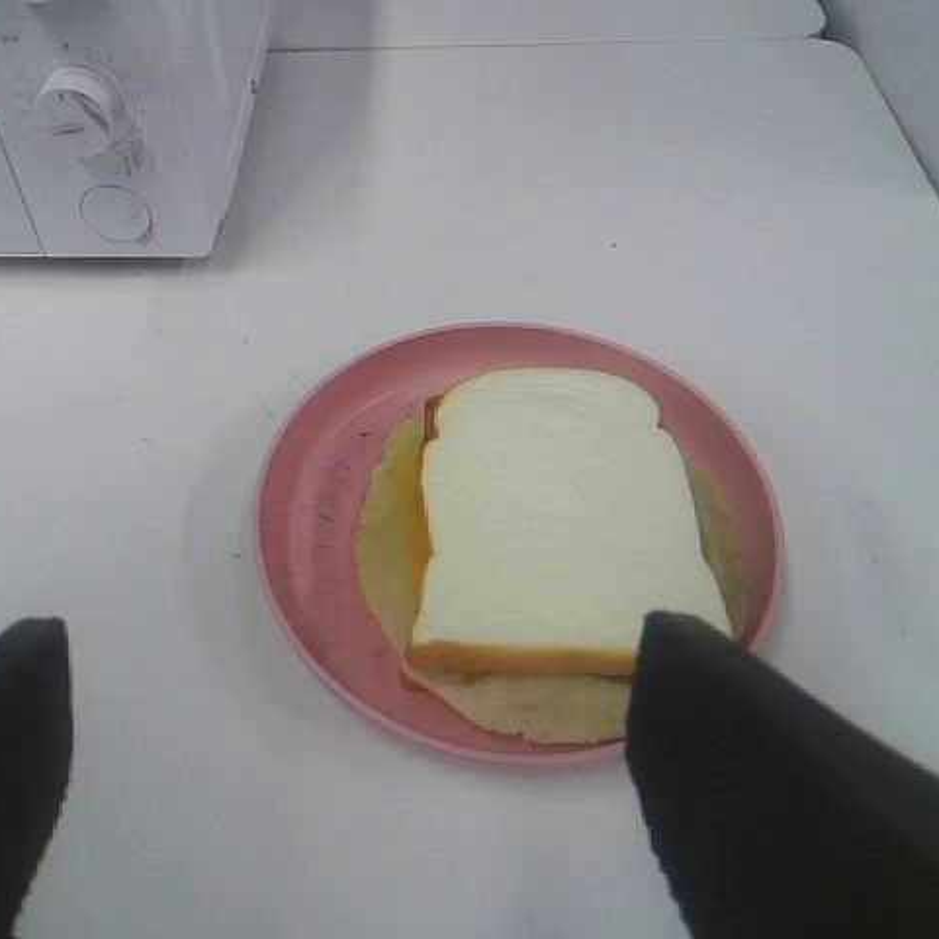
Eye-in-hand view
Input: Which half of the picture (right or left) would you mask so that the dial located at (83, 112) stays visible?
Output: right
Input: Nudging the round button located at (112, 210) sideways with fingers on its right side in the camera's view: toward the gripper or away from the gripper?
Output: away from the gripper
Input: Is the round button located at (112, 210) inside a full-height crop that spans from the image's left edge to the gripper?
Output: yes
